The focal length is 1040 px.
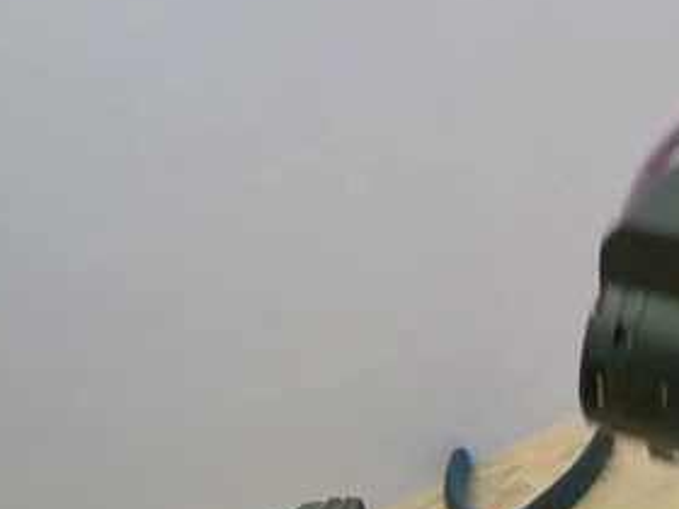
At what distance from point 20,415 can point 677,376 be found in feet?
1.682

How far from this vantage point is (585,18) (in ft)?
2.121

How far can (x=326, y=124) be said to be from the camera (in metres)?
0.642

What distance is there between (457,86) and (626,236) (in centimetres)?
43.5

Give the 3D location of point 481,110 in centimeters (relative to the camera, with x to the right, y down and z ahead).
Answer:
(8.9, -8.9, 65.3)

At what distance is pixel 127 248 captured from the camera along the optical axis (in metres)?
0.645

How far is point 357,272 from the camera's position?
0.668 m

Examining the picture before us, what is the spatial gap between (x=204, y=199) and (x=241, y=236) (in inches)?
1.16

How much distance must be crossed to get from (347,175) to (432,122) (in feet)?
0.199

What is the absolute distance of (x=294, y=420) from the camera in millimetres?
687

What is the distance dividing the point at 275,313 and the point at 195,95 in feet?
0.448

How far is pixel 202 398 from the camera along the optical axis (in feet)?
2.213

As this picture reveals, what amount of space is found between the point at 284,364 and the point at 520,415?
0.165m

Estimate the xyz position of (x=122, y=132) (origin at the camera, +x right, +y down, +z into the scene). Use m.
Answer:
(-0.114, -0.066, 0.627)

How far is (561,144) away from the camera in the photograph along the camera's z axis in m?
0.665

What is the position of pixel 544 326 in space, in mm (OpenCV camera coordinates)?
(138, 48, 697)

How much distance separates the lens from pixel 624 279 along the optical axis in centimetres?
22.9

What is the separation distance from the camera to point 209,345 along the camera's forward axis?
667mm
